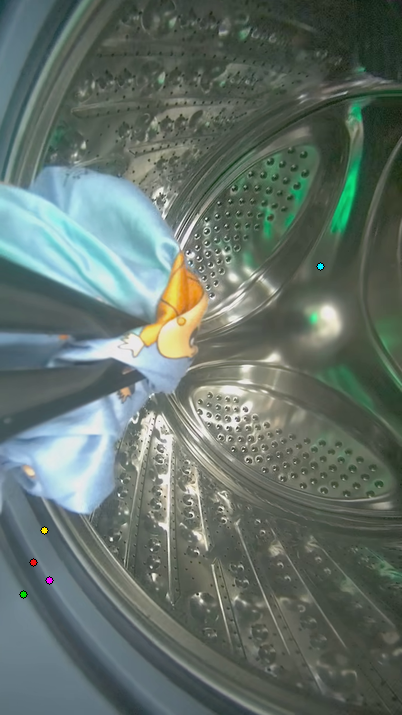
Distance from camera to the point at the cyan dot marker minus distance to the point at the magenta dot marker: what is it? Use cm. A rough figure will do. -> by 16 cm
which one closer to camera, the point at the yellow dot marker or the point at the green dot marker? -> That would be the point at the green dot marker.
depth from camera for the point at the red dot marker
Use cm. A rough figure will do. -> Somewhere near 14 cm.
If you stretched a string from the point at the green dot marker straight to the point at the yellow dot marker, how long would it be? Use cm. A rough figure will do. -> Approximately 4 cm.
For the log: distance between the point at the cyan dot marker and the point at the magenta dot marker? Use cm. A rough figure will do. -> Roughly 35 cm in a straight line.
